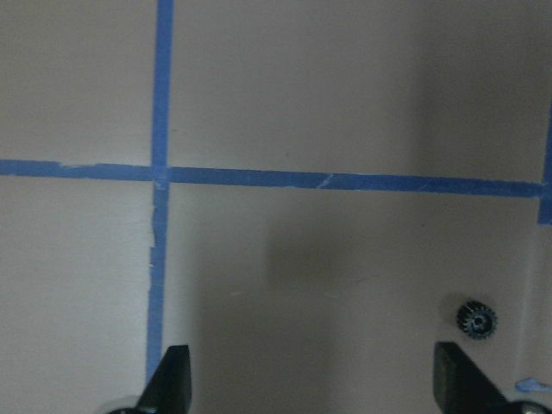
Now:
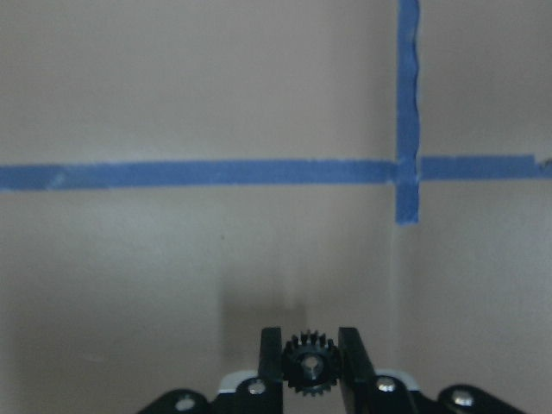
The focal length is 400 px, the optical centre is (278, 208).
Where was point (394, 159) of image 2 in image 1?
[540, 183]
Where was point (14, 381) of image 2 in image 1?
[282, 306]
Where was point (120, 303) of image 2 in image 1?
[353, 262]
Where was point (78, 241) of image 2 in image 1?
[332, 221]
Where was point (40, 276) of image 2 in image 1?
[307, 242]
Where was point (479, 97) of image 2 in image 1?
out of view
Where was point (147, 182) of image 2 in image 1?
[379, 187]
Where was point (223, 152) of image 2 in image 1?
[429, 171]
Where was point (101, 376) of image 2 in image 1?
[336, 308]
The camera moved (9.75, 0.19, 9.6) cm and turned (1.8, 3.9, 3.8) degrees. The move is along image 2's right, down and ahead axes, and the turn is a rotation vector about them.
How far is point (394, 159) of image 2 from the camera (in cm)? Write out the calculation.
In image 1: (540, 183)
Lens distortion: small
With the camera's turn undone = (540, 183) rotated by (-1.8, -3.9, -3.8) degrees = (501, 181)
Shift in x = 501 - 394 = 107 px
Pixels from centre = 501 - 278 = 223 px
Depth = (focal length * move right - pixels from centre * move ahead) / shift = (400 * 9.75 - 223 * 9.6) / 107 = (3900 - 2140.8) / 107 = 1759.2 / 107 = 16.4 cm
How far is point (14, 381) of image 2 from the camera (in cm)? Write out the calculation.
In image 1: (282, 306)
Lens distortion: small
With the camera's turn undone = (282, 306) rotated by (-1.8, -3.9, -3.8) degrees = (262, 320)
Shift in x = 262 - 14 = 248 px
Pixels from centre = 262 - 278 = -16 px
Depth = (focal length * move right - pixels from centre * move ahead) / shift = (400 * 9.75 - (-16) * 9.6) / 248 = (3900 - (-153.6)) / 248 = 4053.6 / 248 = 16.3 cm
